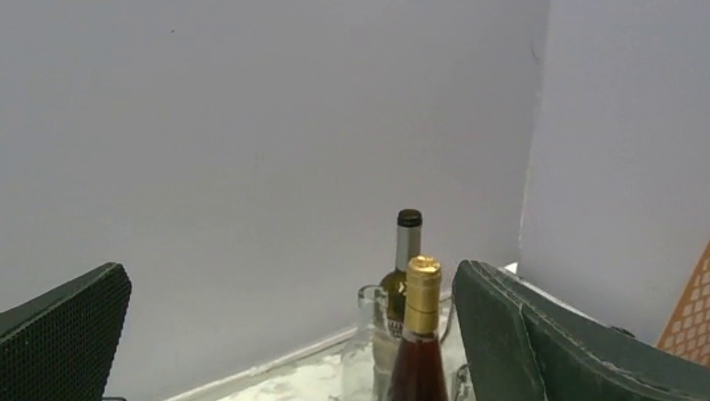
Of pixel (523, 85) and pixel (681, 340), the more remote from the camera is pixel (523, 85).
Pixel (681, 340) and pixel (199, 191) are 25.0 inches apart.
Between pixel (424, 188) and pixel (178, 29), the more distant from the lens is pixel (424, 188).
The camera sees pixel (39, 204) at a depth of 23.6 inches.
